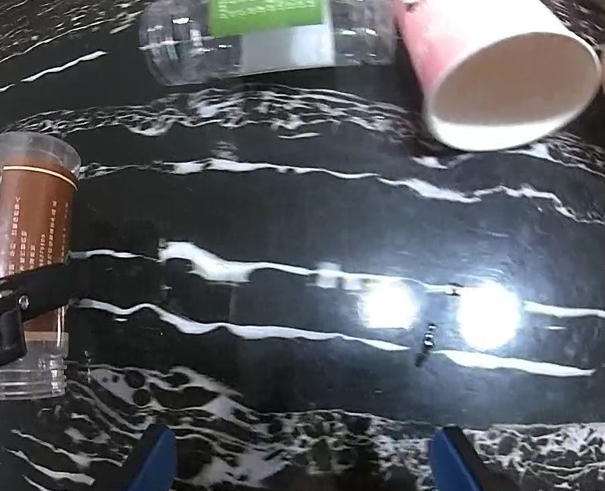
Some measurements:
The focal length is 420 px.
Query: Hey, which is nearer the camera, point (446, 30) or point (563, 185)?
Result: point (446, 30)
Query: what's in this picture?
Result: A black marble-patterned surface with white veins holds a pink paper cup and two clear plastic containers, one with a green label and one with a brown label, with gripper tips at the bottom edge.
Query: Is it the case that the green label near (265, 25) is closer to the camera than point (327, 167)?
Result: yep
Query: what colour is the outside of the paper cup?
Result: The outside of the cup is pink.
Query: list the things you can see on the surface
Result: There's a paper cup, a clear container with a green label, a clear container with a brown label, and a small dark object.
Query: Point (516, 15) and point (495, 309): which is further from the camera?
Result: point (495, 309)
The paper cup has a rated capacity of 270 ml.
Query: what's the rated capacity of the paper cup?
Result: 270 ml
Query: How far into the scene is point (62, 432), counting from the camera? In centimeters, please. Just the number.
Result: 20.0
